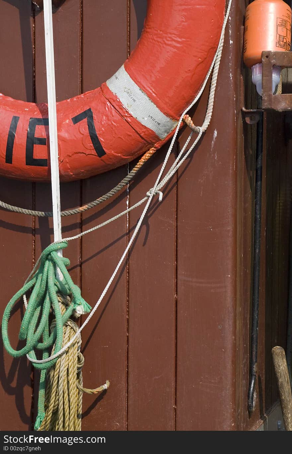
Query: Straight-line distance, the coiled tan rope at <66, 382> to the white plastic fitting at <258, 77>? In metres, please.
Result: 0.66 m
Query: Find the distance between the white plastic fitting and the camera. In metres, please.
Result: 1.35 m
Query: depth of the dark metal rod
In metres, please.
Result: 1.47 m
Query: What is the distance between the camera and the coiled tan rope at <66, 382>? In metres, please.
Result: 1.35 m
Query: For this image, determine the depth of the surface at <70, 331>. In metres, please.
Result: 1.37 m
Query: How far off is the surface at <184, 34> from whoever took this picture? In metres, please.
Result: 1.30 m
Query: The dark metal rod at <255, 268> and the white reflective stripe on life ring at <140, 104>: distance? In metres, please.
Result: 0.41 m
